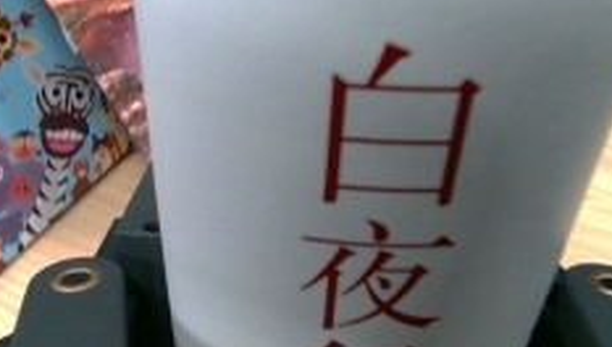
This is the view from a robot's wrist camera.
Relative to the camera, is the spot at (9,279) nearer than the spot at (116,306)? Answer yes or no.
no
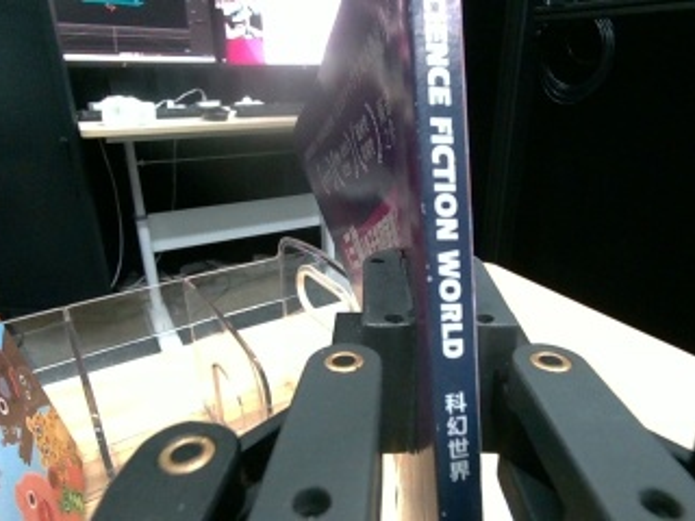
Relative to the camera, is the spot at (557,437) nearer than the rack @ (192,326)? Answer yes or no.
yes
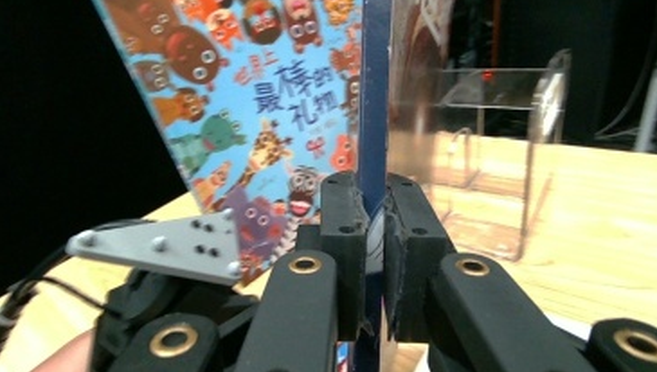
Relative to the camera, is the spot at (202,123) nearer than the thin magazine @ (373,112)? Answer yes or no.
no
